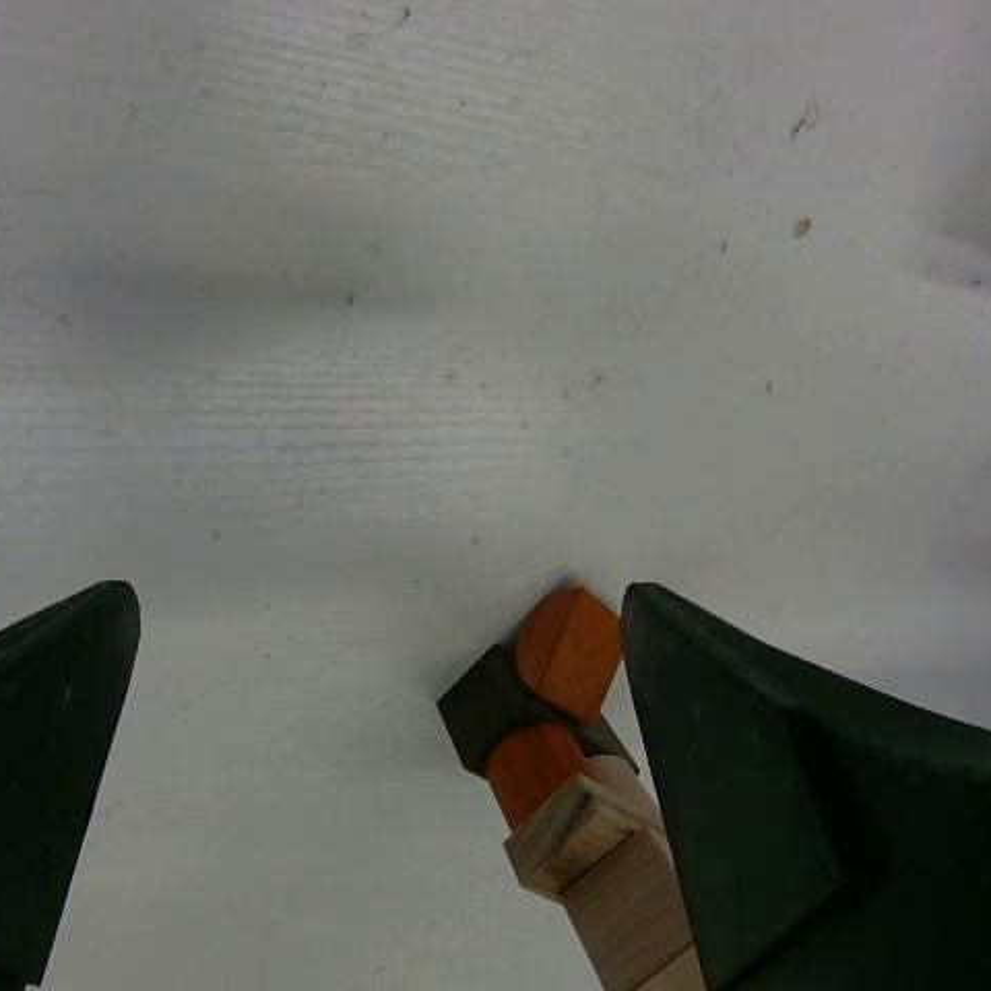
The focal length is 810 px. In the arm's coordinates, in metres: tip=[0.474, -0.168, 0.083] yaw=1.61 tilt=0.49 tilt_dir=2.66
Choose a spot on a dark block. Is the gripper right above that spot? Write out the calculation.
Dark block: pixel (488, 702)
Going straight down, the gripper lands at: (307, 477)
Error right in the picture ≈ 0.051 m
Error up in the picture ≈ -0.076 m
Picture right, in the arm's axes = (cos(yaw), sin(yaw)) = (cos(1.61), sin(1.61)) = (-0.039, 0.999)
Picture up, in the arm's axes = (-sin(yaw), cos(yaw)) = (-0.999, -0.039)
Move = error right * picture right + error up * picture up = 0.051 * (-0.039, 0.999) + (-0.076) * (-0.999, -0.039) = (0.074, 0.054) m
New position = tip + move = (0.474, -0.168) + (0.074, 0.054) = (0.548, -0.114) m
Length of the move = sqrt(0.074^2 + 0.054^2) = 0.092 m
Lined up (within 0.02 m)? 0.092 >= 0.02, so no
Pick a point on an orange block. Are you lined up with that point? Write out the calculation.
Orange block: pixel (570, 641)
Going straight down, the gripper lands at: (307, 477)
Error right in the picture ≈ 0.077 m
Error up in the picture ≈ -0.057 m
Picture right, in the arm's axes = (cos(yaw), sin(yaw)) = (cos(1.61), sin(1.61)) = (-0.039, 0.999)
Picture up, in the arm's axes = (-sin(yaw), cos(yaw)) = (-0.999, -0.039)
Move = error right * picture right + error up * picture up = 0.077 * (-0.039, 0.999) + (-0.057) * (-0.999, -0.039) = (0.054, 0.079) m
New position = tip + move = (0.474, -0.168) + (0.054, 0.079) = (0.528, -0.089) m
Length of the move = sqrt(0.054^2 + 0.079^2) = 0.096 m
Lined up (within 0.02 m)? 0.096 >= 0.02, so no
